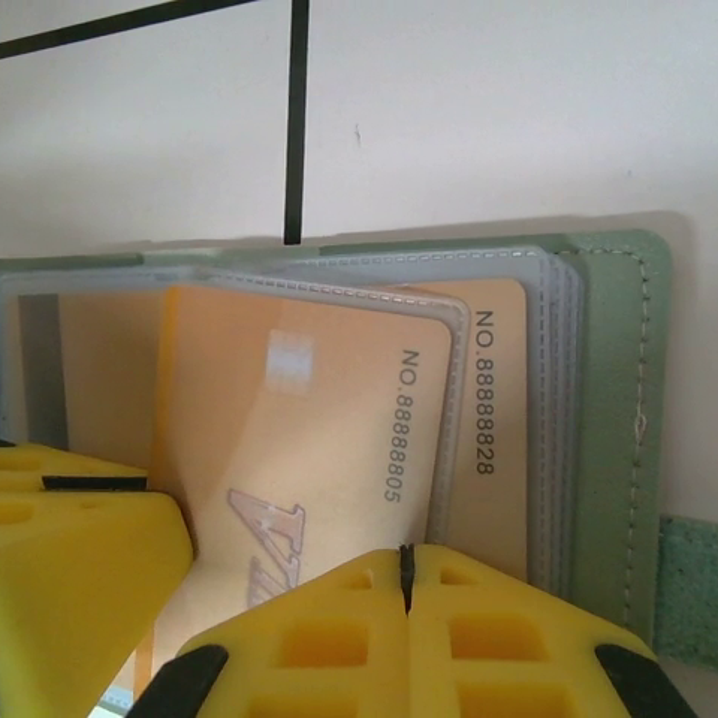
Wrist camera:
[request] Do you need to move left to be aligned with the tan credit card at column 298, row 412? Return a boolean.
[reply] true
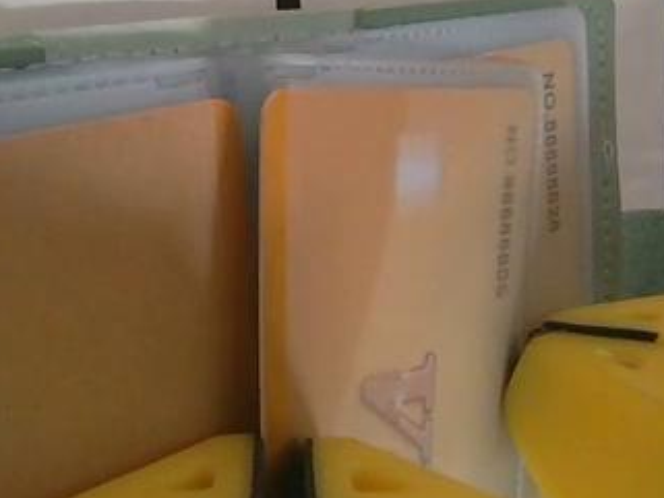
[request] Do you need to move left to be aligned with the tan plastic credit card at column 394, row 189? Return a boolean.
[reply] false
